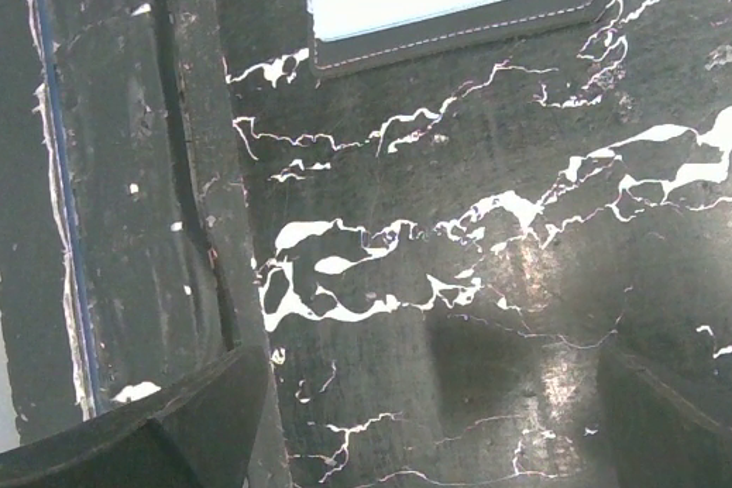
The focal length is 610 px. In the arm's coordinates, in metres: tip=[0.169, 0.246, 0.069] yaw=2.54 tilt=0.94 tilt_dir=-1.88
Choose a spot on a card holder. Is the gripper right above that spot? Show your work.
Card holder: at (413, 13)
Going straight down, the gripper lands at: (494, 339)
Offset right in the picture ≈ -0.023 m
Offset up in the picture ≈ 0.107 m
Picture right, in the arm's axes = (cos(yaw), sin(yaw)) = (cos(2.54), sin(2.54)) = (-0.824, 0.566)
Picture up, in the arm's axes = (-sin(yaw), cos(yaw)) = (-0.566, -0.824)
Move = offset right · picture right + offset up · picture up = -0.023 · (-0.824, 0.566) + 0.107 · (-0.566, -0.824) = (-0.042, -0.101) m
Target = tip + move = (0.169, 0.246) + (-0.042, -0.101) = (0.127, 0.145) m
Length of the move = √((-0.042)² + (-0.101)²) = 0.109 m
Lined up (within 0.02 m)? 0.109 ≥ 0.02, so no
